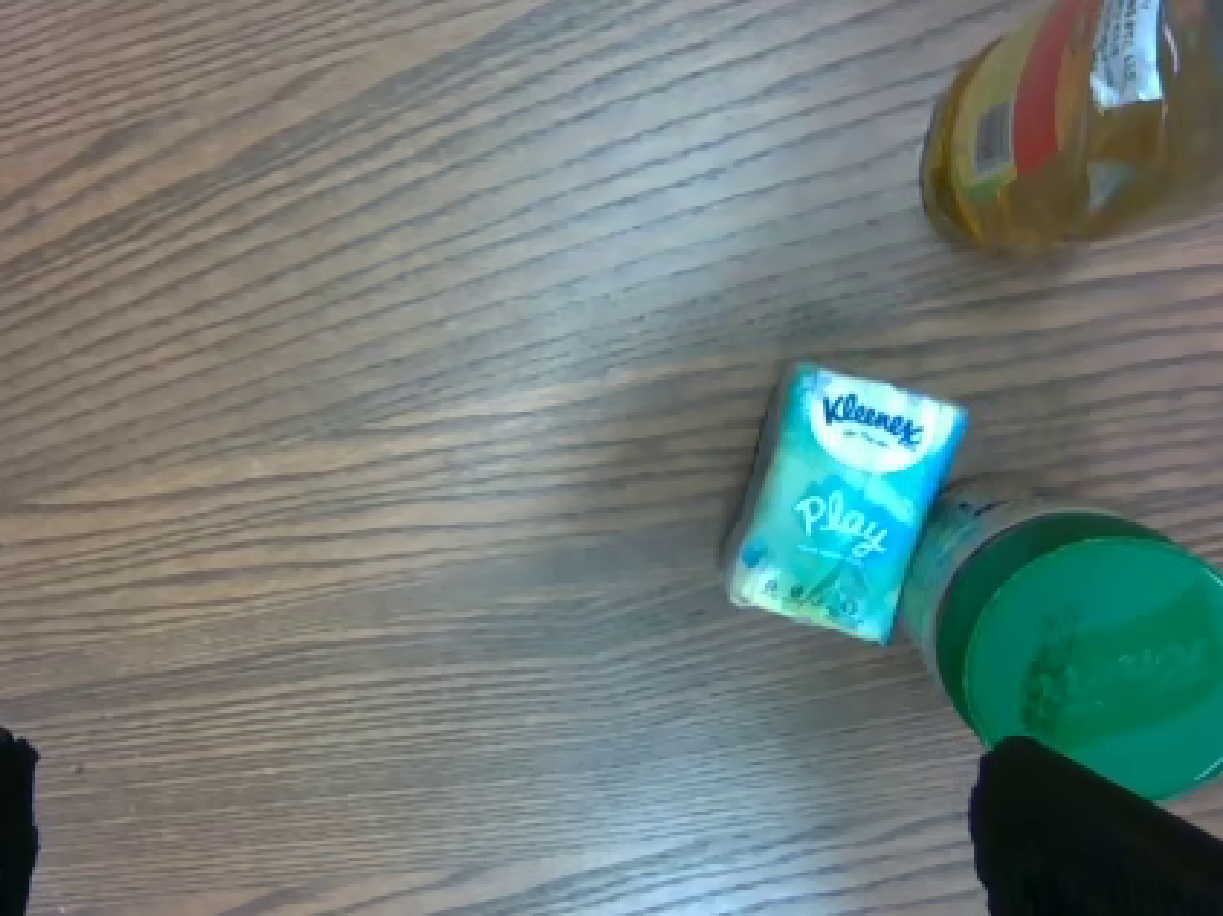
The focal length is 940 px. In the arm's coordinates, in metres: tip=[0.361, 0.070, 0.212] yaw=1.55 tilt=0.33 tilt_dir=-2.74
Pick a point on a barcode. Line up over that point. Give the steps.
Barcode: at (992, 123)
Where the gripper would land: (621, 458)
Gap right in the image ≈ 0.090 m
Gap up in the image ≈ 0.093 m
Image right, in the arm's axes = (cos(yaw), sin(yaw)) = (cos(1.55), sin(1.55)) = (0.021, 1.000)
Image up, in the arm's axes = (-sin(yaw), cos(yaw)) = (-1.000, 0.021)
Move = gap right * image right + gap up * image up = 0.090 * (0.021, 1.000) + 0.093 * (-1.000, 0.021) = (-0.091, 0.092) m
Goal = tip + move = (0.361, 0.070) + (-0.091, 0.092) = (0.270, 0.162) m
Length of the move = sqrt((-0.091)^2 + 0.092^2) = 0.129 m
Lined up already (within 0.02 m)? 0.129 >= 0.02, so no
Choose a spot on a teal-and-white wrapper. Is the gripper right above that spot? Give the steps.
Teal-and-white wrapper: at (859, 444)
Where the gripper would land: (621, 458)
Gap right in the image ≈ 0.069 m
Gap up in the image ≈ 0.010 m
Image right, in the arm's axes = (cos(yaw), sin(yaw)) = (cos(1.55), sin(1.55)) = (0.021, 1.000)
Image up, in the arm's axes = (-sin(yaw), cos(yaw)) = (-1.000, 0.021)
Move = gap right * image right + gap up * image up = 0.069 * (0.021, 1.000) + 0.010 * (-1.000, 0.021) = (-0.009, 0.069) m
Goal = tip + move = (0.361, 0.070) + (-0.009, 0.069) = (0.352, 0.139) m
Length of the move = sqrt((-0.009)^2 + 0.069^2) = 0.070 m
Lined up (within 0.02 m)? 0.070 >= 0.02, so no
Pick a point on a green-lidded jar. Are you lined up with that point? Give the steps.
Green-lidded jar: at (1091, 639)
Where the gripper would land: (621, 458)
Gap right in the image ≈ 0.113 m
Gap up in the image ≈ -0.026 m
Image right, in the arm's axes = (cos(yaw), sin(yaw)) = (cos(1.55), sin(1.55)) = (0.021, 1.000)
Image up, in the arm's axes = (-sin(yaw), cos(yaw)) = (-1.000, 0.021)
Move = gap right * image right + gap up * image up = 0.113 * (0.021, 1.000) + (-0.026) * (-1.000, 0.021) = (0.028, 0.112) m
Goal = tip + move = (0.361, 0.070) + (0.028, 0.112) = (0.389, 0.182) m
Length of the move = sqrt(0.028^2 + 0.112^2) = 0.115 m
Lined up (within 0.02 m)? 0.115 >= 0.02, so no
